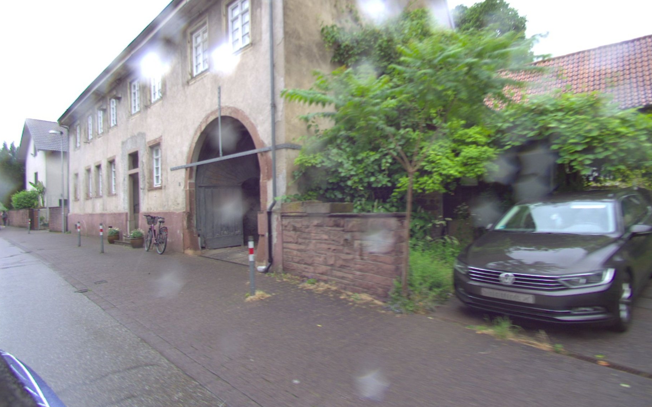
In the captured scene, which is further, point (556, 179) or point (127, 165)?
point (127, 165)

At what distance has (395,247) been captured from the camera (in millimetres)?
4910

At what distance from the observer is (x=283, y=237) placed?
7.28m

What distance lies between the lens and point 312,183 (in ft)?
25.4

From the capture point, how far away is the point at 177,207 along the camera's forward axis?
429 inches

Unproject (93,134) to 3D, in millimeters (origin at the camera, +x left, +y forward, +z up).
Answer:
(11947, 17870, 3416)

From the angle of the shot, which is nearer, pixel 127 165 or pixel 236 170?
pixel 236 170

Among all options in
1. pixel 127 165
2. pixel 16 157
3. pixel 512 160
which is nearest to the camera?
pixel 512 160

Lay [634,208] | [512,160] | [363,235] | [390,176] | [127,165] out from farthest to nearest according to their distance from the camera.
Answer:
[127,165] → [512,160] → [390,176] → [634,208] → [363,235]

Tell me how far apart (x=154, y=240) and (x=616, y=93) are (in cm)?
1174

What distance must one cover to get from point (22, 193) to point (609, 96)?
40281 mm

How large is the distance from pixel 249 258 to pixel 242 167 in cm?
325

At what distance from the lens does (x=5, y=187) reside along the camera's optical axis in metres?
33.4

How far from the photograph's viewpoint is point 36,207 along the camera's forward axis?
31.1 meters

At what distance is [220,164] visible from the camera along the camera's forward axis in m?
11.0

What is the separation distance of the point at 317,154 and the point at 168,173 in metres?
6.32

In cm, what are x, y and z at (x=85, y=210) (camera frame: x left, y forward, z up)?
(1295, 1871, -35)

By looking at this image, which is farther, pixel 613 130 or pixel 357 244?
pixel 613 130

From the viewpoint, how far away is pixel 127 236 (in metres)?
13.5

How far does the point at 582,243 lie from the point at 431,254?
2817 millimetres

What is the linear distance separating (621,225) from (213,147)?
33.3ft

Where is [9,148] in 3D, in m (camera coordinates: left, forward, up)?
(31.83, 34.73, 5.36)

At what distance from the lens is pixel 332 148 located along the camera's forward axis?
25.0ft
